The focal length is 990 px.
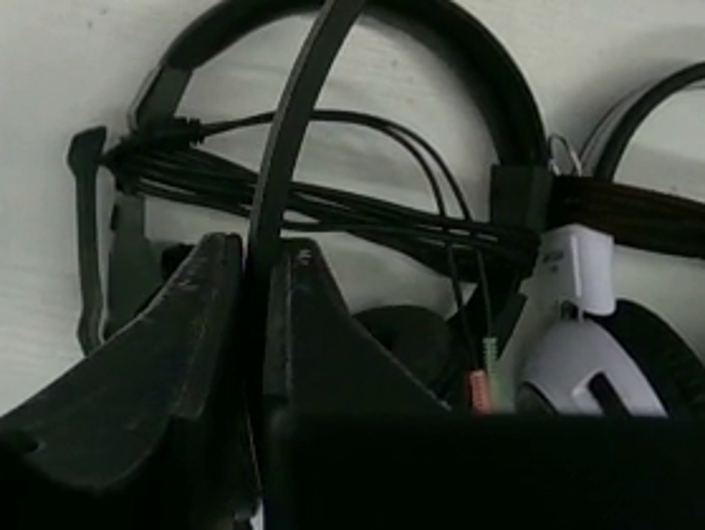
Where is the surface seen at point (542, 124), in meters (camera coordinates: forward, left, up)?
(0.376, -0.072, 0.054)

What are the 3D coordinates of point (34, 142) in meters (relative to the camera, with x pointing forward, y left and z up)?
(0.355, 0.117, 0.045)

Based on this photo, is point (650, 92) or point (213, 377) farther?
point (650, 92)

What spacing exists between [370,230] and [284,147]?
0.22 metres

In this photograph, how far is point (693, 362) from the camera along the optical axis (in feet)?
1.17

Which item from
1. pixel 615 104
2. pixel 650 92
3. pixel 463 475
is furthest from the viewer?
pixel 615 104

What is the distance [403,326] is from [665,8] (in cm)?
18.2

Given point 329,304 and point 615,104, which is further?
point 615,104

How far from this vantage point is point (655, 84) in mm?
389

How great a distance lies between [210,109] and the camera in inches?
14.49

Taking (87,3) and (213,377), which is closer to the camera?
(213,377)

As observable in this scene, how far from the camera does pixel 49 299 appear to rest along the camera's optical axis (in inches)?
14.47

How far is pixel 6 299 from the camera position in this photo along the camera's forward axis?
1.191 ft

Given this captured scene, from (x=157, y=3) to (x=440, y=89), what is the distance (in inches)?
4.59

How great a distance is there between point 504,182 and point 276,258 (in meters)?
0.27

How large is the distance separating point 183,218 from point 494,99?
0.13 metres

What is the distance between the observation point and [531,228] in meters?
0.38

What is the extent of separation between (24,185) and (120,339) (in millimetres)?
274

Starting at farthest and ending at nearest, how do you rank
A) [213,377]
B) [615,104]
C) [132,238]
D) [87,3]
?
[615,104] → [87,3] → [132,238] → [213,377]

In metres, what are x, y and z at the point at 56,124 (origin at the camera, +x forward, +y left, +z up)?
(0.356, 0.109, 0.052)

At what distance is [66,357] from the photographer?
37.4 centimetres

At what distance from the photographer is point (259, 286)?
133 millimetres

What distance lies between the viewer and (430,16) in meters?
0.35
